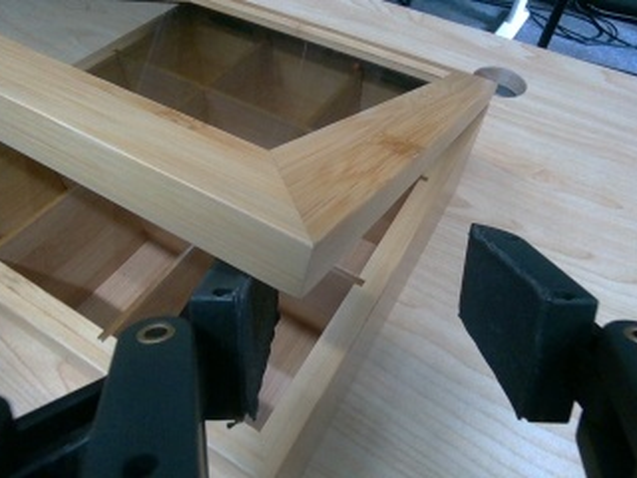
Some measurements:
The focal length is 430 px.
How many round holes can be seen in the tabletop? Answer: There is one round hole in the tabletop.
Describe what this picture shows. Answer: A wooden compartment box with a clear-windowed lid partly raised sits on a light wood-look table, with a gripper's two black fingers in the foreground.
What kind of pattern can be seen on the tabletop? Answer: The tabletop has a pale wood-grain pattern.
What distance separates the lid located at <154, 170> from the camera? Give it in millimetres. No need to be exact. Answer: 85 mm
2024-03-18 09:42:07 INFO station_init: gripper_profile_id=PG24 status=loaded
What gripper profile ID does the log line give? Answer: The gripper profile ID is PG24.
